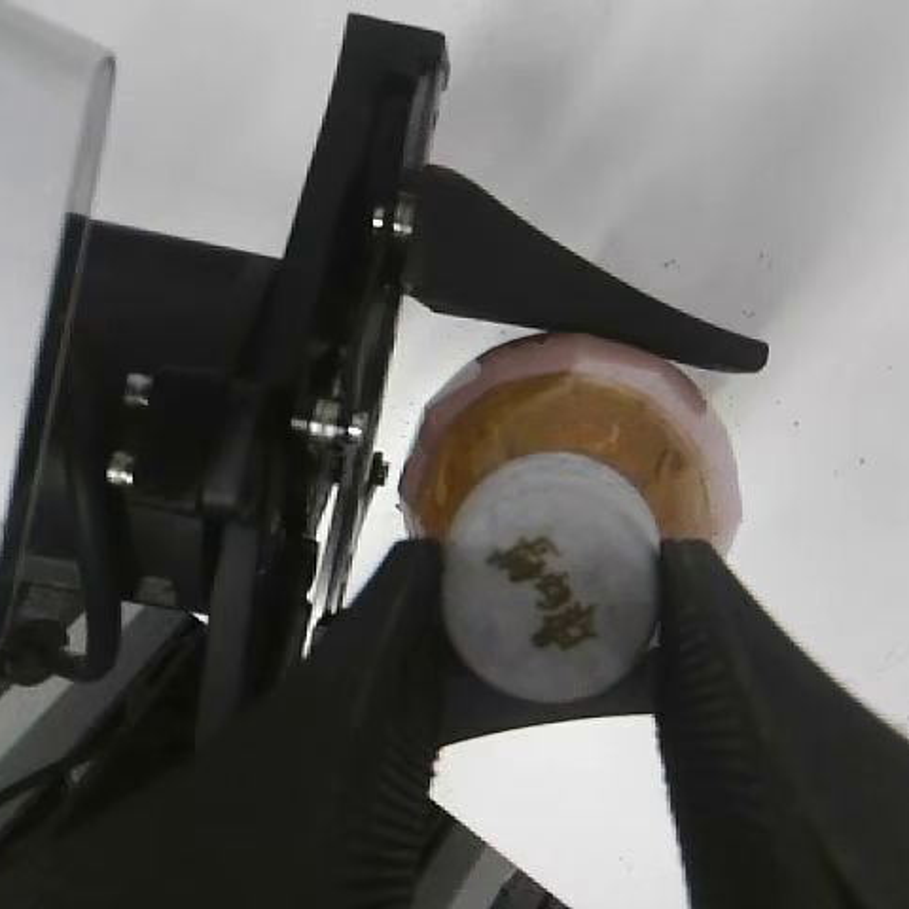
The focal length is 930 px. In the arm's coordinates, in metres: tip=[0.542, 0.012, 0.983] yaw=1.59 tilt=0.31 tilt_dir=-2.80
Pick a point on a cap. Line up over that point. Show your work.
Cap: at (550, 586)
Spot straight below the gripper: (554, 615)
Offset right in the image ≈ 0.001 m
Offset up in the image ≈ 0.010 m
Image right, in the arm's axes = (cos(yaw), sin(yaw)) = (cos(1.59), sin(1.59)) = (-0.019, 1.000)
Image up, in the arm's axes = (-sin(yaw), cos(yaw)) = (-1.000, -0.019)
Move = offset right * image right + offset up * image up = 0.001 * (-0.019, 1.000) + 0.010 * (-1.000, -0.019) = (-0.010, 0.001) m
Target = tip + move = (0.542, 0.012) + (-0.010, 0.001) = (0.532, 0.013) m
Length of the move = sqrt((-0.010)^2 + 0.001^2) = 0.010 m
Lined up to begin with (within 0.02 m)? 0.010 < 0.02, so yes
